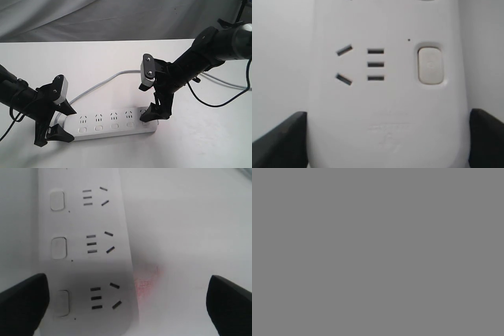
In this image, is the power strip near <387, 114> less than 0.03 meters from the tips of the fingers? Yes.
